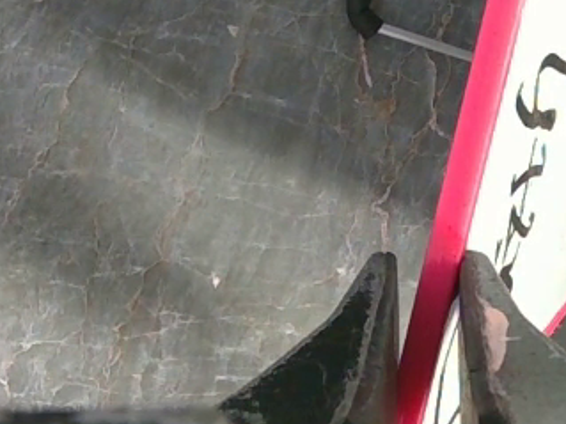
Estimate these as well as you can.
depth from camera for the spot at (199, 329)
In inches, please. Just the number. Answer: 13.7
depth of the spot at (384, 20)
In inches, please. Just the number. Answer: 13.4
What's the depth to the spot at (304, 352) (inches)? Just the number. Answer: 3.9
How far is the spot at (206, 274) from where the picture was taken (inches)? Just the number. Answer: 13.5
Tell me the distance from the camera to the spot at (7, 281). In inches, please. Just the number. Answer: 12.4
